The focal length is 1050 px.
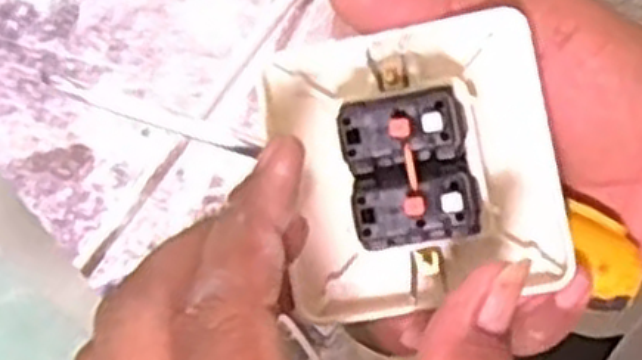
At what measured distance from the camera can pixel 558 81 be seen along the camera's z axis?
1.015ft

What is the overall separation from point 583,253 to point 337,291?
77 mm

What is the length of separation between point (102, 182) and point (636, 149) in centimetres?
135.9

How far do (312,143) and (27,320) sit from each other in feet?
1.528

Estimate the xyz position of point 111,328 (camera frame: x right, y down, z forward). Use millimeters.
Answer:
(-49, 35, 252)

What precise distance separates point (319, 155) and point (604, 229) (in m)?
0.094

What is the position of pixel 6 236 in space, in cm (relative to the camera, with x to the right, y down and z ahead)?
(-19.4, 3.5, 65.6)

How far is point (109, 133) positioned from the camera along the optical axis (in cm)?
163.9

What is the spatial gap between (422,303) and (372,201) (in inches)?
1.56

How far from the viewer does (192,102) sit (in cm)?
165.6

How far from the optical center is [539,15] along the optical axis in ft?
0.997

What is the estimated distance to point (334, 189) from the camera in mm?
311

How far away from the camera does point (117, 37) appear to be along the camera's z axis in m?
1.699

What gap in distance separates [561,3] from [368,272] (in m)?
0.097

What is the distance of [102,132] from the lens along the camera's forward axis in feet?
5.388

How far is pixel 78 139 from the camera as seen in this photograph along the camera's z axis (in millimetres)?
1643

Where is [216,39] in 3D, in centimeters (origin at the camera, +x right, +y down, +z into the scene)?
(-17.0, -23.0, 169.9)

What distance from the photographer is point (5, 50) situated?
1.689m
